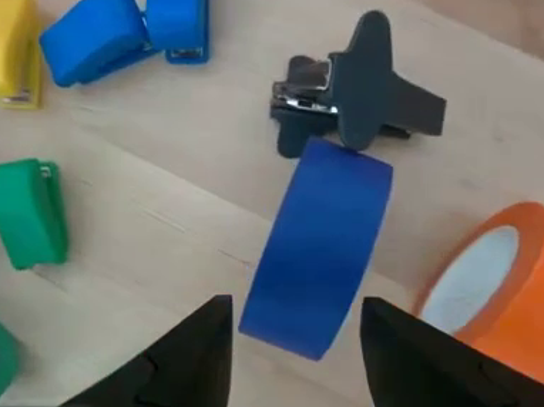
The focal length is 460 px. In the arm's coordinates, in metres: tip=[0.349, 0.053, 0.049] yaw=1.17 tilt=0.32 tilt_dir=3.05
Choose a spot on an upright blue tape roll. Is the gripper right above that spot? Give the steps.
Upright blue tape roll: at (315, 251)
Going straight down, the gripper lands at: (303, 312)
Offset right in the image ≈ 0.002 m
Offset up in the image ≈ 0.016 m
Image right, in the arm's axes = (cos(yaw), sin(yaw)) = (cos(1.17), sin(1.17)) = (0.390, 0.921)
Image up, in the arm's axes = (-sin(yaw), cos(yaw)) = (-0.921, 0.390)
Move = offset right × image right + offset up × image up = 0.002 × (0.390, 0.921) + 0.016 × (-0.921, 0.390) = (-0.014, 0.008) m
New position = tip + move = (0.349, 0.053) + (-0.014, 0.008) = (0.335, 0.061) m
Length of the move = √((-0.014)² + 0.008²) = 0.016 m
Lined up (within 0.02 m)? 0.016 < 0.02, so yes
